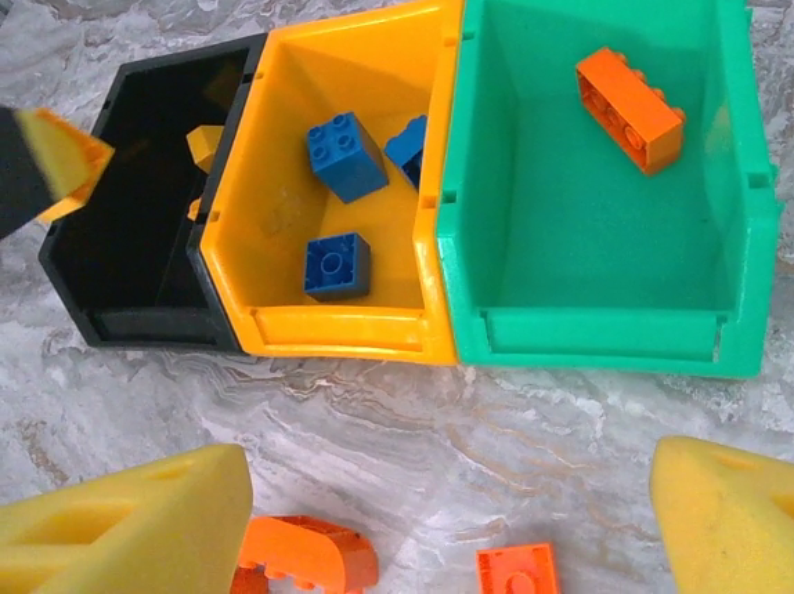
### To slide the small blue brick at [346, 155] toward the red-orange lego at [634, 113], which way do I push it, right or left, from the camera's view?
right

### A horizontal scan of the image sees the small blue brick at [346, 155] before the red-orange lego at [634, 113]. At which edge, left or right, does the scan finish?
right

